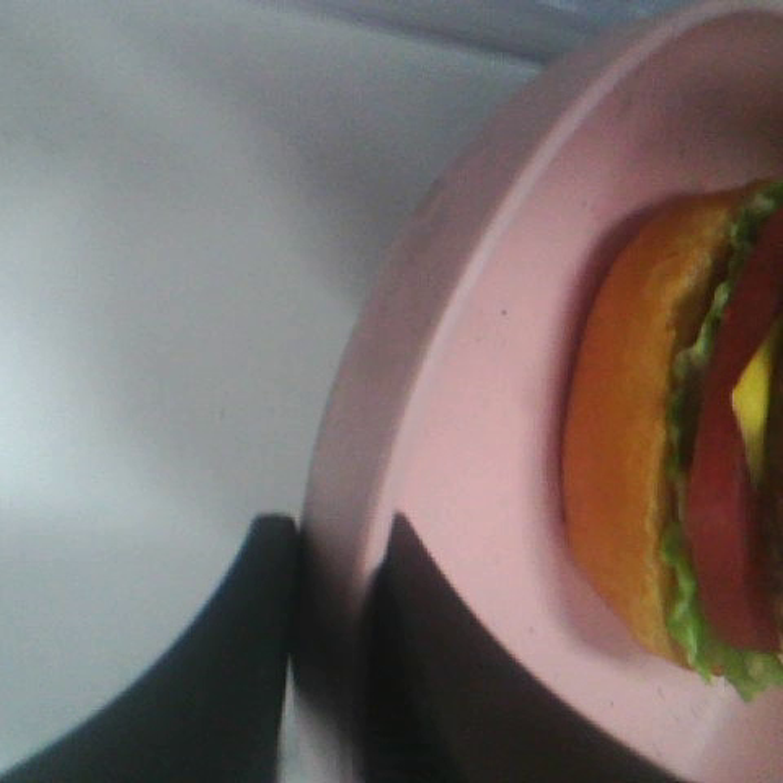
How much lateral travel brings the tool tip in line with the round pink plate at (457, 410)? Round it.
right 0.02 metres
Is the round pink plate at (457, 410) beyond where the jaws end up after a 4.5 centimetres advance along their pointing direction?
no
